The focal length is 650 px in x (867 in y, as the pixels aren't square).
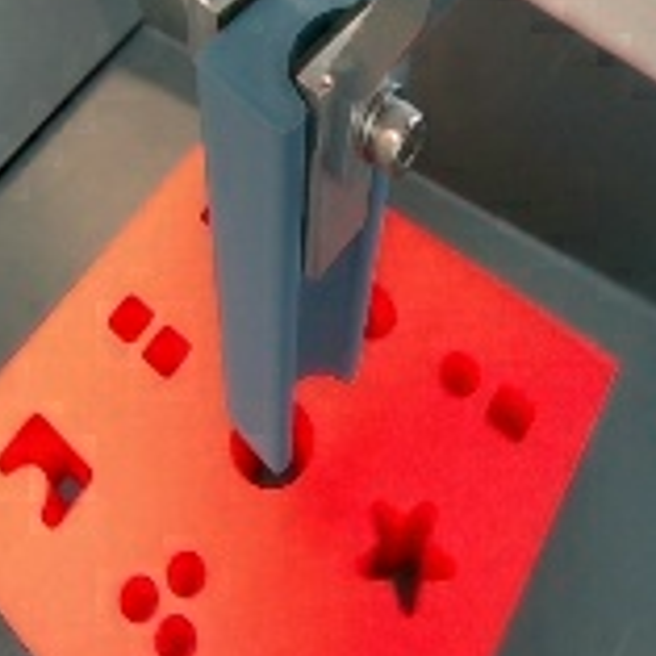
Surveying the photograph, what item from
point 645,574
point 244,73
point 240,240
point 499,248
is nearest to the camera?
point 244,73

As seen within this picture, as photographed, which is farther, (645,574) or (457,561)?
(645,574)

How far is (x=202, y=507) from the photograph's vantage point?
0.269m

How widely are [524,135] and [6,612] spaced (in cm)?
31.6

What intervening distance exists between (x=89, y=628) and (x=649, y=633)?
0.242 m

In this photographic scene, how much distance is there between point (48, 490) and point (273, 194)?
198mm

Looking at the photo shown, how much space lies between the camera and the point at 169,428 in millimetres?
285

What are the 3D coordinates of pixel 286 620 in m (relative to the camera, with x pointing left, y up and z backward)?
(0.016, -0.085, -0.250)

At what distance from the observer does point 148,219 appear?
0.338m

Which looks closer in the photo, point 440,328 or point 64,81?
point 440,328

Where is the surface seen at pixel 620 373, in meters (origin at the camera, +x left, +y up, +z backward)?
(-0.154, -0.018, -0.364)

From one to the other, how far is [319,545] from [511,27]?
22.5 cm

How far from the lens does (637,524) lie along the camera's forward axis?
1.072 feet

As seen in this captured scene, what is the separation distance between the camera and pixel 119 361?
0.299m

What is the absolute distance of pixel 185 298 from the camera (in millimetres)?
316

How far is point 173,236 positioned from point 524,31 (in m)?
0.198

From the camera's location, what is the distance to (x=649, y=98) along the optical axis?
13.12 inches

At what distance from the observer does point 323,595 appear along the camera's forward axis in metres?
0.255

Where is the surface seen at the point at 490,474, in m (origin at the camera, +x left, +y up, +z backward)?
(-0.067, -0.046, -0.281)

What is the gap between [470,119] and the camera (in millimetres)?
389

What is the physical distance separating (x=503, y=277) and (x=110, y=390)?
227mm

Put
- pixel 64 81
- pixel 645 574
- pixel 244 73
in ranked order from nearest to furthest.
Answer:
pixel 244 73 → pixel 645 574 → pixel 64 81

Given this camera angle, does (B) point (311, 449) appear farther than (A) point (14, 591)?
Yes
